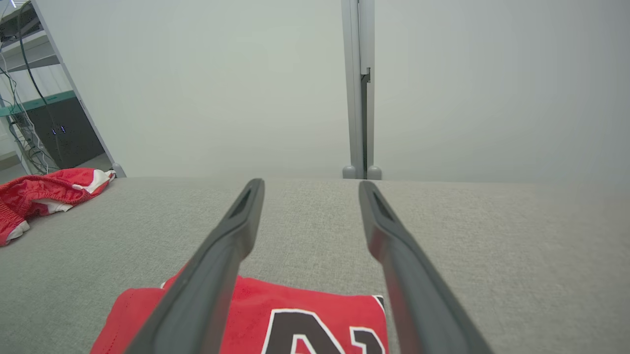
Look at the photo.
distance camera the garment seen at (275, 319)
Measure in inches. About 6.5 inches.
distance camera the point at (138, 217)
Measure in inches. About 14.3 inches.
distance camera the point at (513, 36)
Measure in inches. About 17.8 inches.
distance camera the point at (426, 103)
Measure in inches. About 22.0 inches.
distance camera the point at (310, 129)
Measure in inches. About 26.3 inches.
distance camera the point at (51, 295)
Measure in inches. About 9.6 inches.
